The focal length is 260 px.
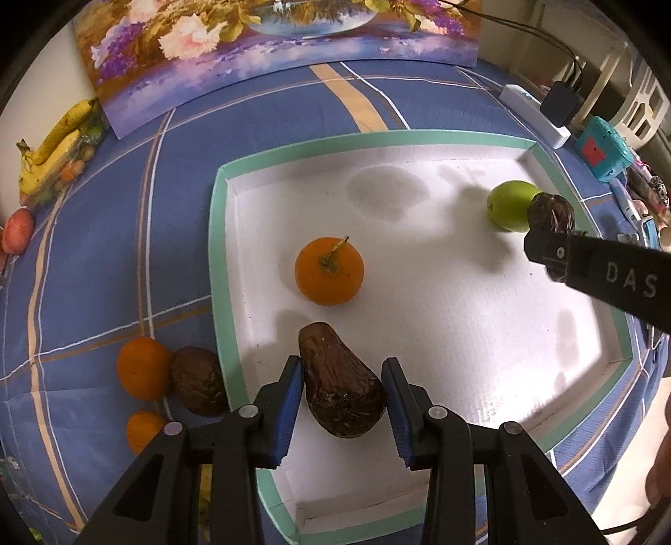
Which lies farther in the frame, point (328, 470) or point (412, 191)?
point (412, 191)

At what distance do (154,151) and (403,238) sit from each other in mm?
262

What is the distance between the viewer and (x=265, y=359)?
133 millimetres

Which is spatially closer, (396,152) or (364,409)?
(364,409)

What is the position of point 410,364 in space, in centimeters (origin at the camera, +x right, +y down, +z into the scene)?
(3.9, 3.8, 13.3)

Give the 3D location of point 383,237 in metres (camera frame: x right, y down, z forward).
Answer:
(0.027, -0.035, 0.156)

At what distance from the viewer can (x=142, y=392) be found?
10.4 cm

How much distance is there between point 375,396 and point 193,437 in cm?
6.9

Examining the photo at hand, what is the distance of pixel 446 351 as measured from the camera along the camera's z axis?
0.135 metres

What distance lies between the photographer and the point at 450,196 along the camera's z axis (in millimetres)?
168

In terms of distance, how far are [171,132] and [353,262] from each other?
0.862ft

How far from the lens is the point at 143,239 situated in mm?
157

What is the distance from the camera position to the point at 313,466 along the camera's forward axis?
0.380ft

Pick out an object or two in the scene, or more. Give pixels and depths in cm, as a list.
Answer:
- brown avocado (342, 387): 9.4 cm

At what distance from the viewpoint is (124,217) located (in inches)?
6.45

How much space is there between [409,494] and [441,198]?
195 millimetres

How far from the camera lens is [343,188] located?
16.7cm

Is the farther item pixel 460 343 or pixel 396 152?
pixel 396 152
